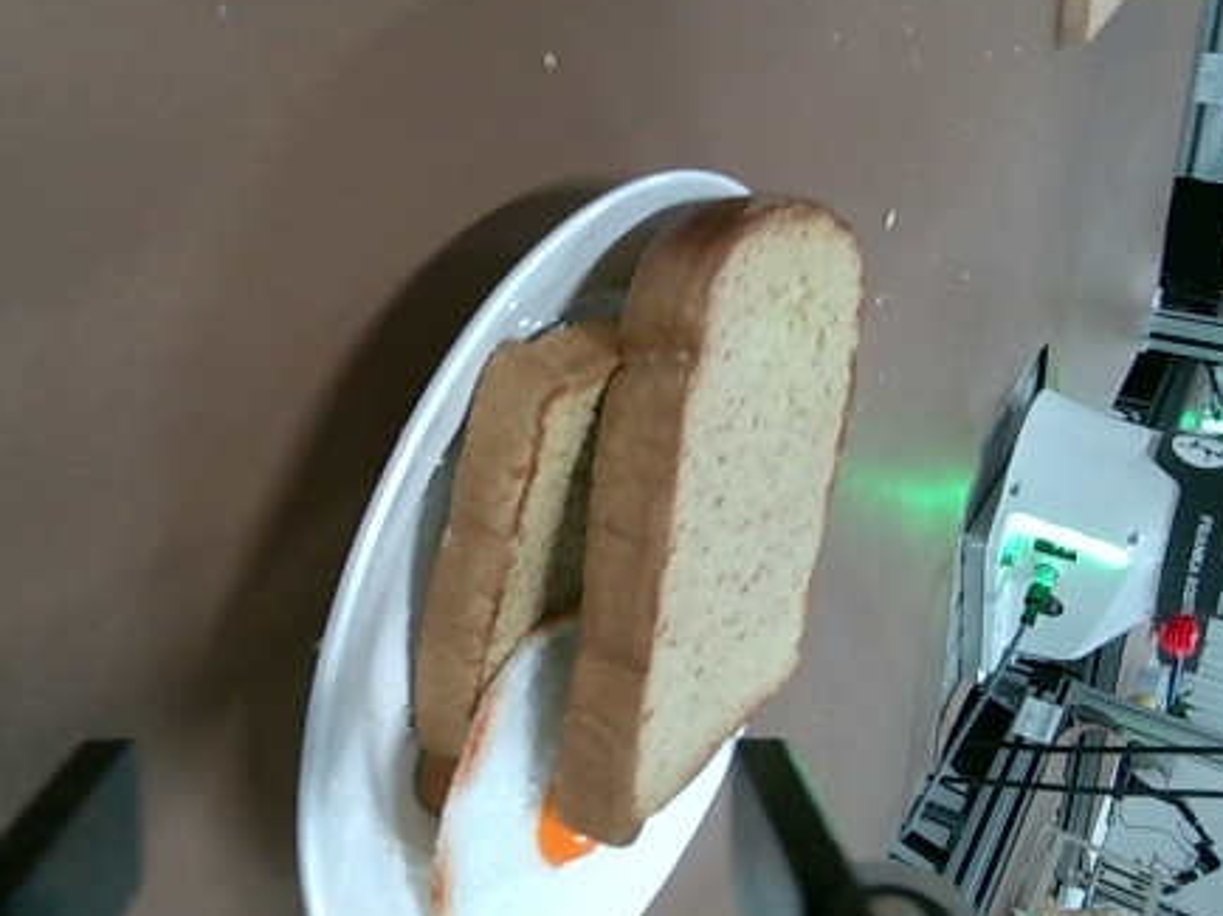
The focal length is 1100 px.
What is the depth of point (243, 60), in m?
0.185
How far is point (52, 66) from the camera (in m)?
0.159
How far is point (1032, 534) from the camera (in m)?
0.688
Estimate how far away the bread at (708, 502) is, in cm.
24.1
